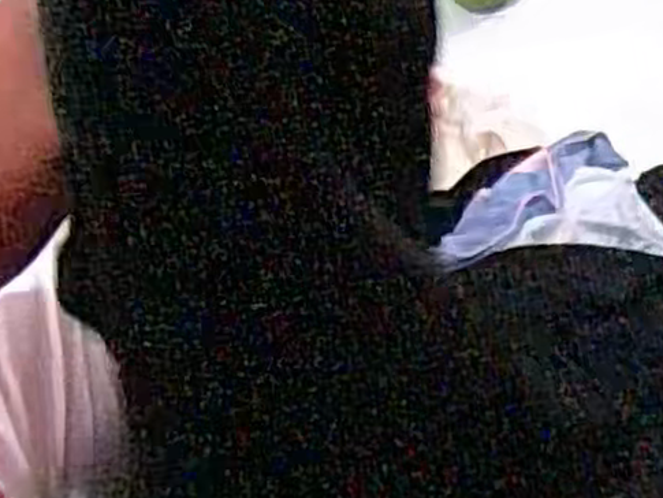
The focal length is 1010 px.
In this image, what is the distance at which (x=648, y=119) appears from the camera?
41.45 inches

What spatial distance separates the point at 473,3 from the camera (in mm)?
1078

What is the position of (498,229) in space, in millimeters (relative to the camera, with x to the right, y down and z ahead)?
(126, -15, 757)

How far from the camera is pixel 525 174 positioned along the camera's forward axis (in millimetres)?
843

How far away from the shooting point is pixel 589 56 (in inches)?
43.02

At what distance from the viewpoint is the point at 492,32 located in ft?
3.548

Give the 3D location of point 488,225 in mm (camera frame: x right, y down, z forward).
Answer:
(120, -18, 765)

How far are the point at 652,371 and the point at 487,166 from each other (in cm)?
25.0

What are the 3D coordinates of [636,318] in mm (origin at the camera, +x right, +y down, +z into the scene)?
(213, 48, 700)

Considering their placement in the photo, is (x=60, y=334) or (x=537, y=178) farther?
(x=537, y=178)

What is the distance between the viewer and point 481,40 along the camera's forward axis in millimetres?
1074

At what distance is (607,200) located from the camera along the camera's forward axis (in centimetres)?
83.4

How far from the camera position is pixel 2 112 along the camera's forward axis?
0.377 metres

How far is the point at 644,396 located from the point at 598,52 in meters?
0.522

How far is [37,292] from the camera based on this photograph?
57.4 cm

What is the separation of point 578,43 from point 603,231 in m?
0.388

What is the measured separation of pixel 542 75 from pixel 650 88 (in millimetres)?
118

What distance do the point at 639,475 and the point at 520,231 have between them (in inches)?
7.50

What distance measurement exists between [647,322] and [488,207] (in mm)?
156
